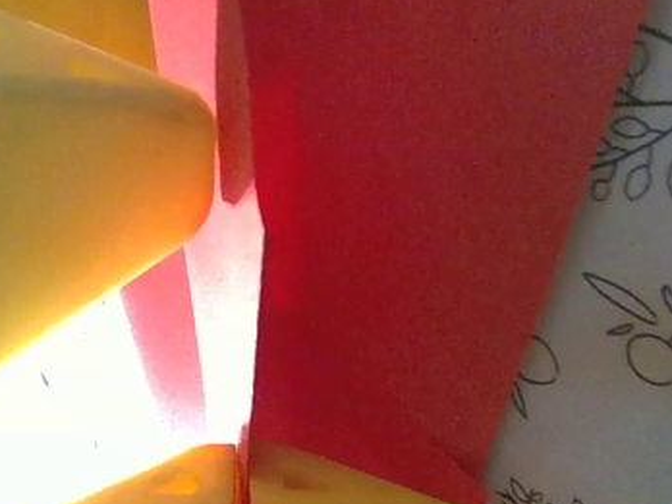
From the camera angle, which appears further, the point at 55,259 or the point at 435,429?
the point at 435,429

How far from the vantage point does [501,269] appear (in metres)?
0.086

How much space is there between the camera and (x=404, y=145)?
0.088 m

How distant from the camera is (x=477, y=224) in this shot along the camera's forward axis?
86mm

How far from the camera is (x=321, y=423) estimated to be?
0.105m

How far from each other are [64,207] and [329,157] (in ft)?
0.120

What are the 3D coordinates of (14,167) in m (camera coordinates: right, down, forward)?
(-0.027, -0.007, 0.061)

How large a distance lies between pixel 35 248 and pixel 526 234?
0.165 feet

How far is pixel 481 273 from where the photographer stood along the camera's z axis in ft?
0.286

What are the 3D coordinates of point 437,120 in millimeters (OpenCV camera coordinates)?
(11, -15, 85)

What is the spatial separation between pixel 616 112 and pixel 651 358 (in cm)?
2.4

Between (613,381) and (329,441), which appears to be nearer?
(613,381)

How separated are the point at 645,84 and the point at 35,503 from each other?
0.184m

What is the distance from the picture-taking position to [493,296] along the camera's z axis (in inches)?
3.44

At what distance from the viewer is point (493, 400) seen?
0.091 metres

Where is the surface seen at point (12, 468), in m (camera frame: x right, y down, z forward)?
(-0.090, 0.060, 0.204)

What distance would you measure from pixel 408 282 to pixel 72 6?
61mm

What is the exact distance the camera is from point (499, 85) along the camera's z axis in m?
0.080

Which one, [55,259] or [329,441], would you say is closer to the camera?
[55,259]

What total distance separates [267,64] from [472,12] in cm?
2.7

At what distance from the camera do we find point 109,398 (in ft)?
0.516
